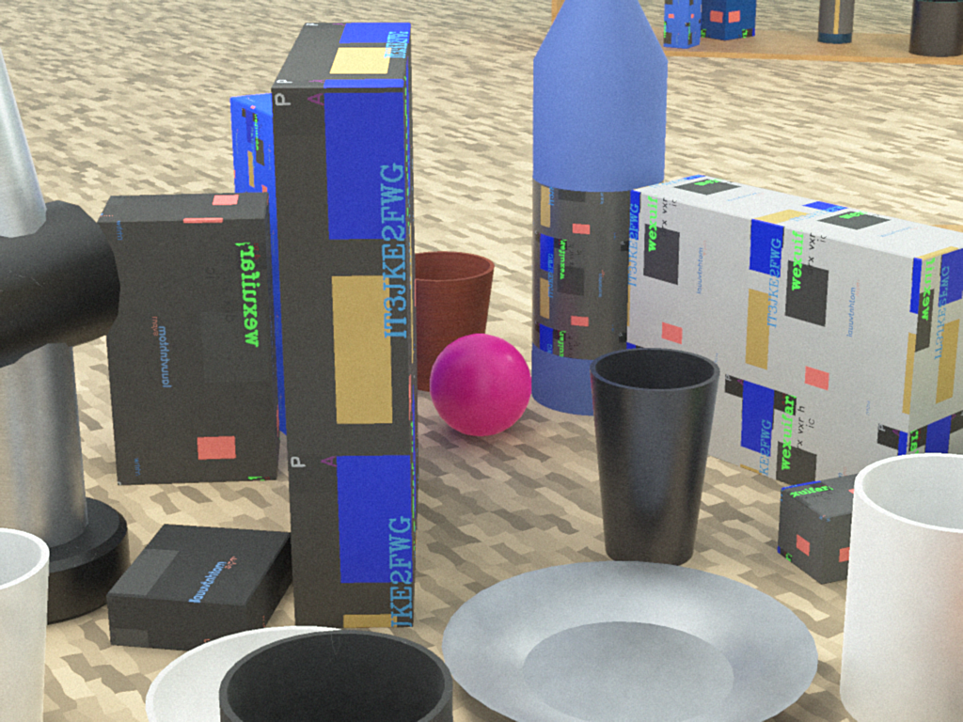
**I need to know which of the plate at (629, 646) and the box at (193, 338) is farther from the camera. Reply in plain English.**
The box, I'd say.

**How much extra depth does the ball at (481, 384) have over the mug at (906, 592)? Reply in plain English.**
338 millimeters farther.

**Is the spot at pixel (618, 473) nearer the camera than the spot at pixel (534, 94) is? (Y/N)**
Y

